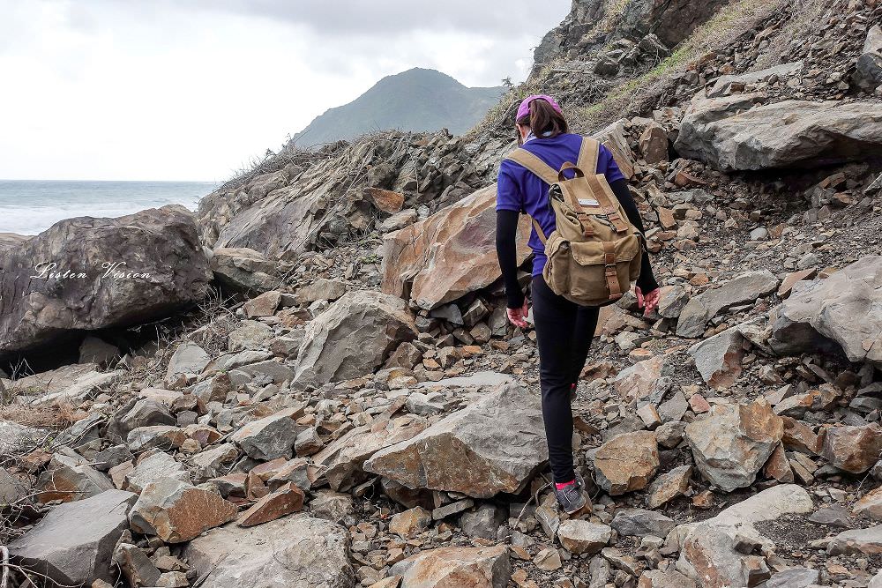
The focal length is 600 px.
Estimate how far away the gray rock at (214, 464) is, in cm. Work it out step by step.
Edges: (190, 471), (240, 452)
True size ≈ 30.6 cm
Size in the image = √((240 - 190)² + (471 - 452)²) = 53 px
Distance = focal length · true size / size in the image = 600 · 30.6 / 53 = 346.4 cm
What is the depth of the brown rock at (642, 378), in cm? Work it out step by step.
Edges: (614, 387), (664, 362)
True size ≈ 34.0 cm
Size in the image = √((664 - 614)² + (387 - 362)²) = 56 px
Distance = focal length · true size / size in the image = 600 · 34.0 / 56 = 364.3 cm
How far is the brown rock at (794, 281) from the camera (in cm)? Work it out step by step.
Edges: (776, 295), (814, 267)
True size ≈ 30.7 cm
Size in the image = √((814 - 776)² + (295 - 267)²) = 47 px
Distance = focal length · true size / size in the image = 600 · 30.7 / 47 = 391.9 cm
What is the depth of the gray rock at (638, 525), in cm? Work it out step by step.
Edges: (611, 521), (675, 525)
True size ≈ 27.1 cm
Size in the image = √((675 - 611)² + (525 - 521)²) = 64 px
Distance = focal length · true size / size in the image = 600 · 27.1 / 64 = 254.1 cm
